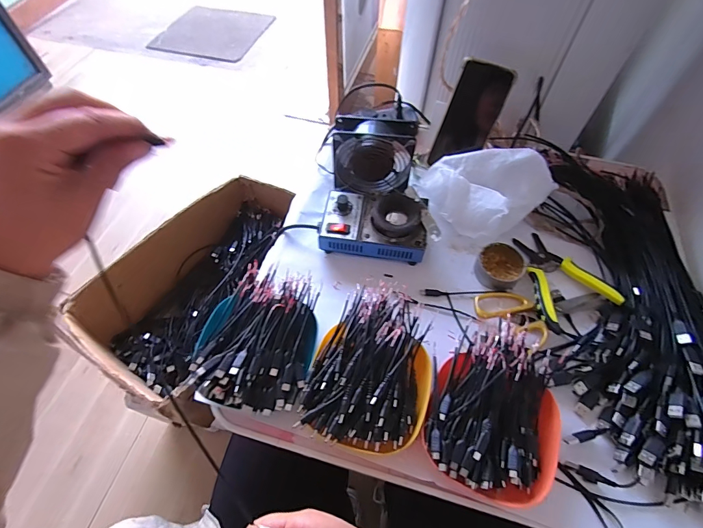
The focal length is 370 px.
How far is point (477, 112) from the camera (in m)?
0.566
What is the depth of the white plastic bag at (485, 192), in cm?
55.2
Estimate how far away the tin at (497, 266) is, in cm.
52.8
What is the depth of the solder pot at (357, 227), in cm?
54.4
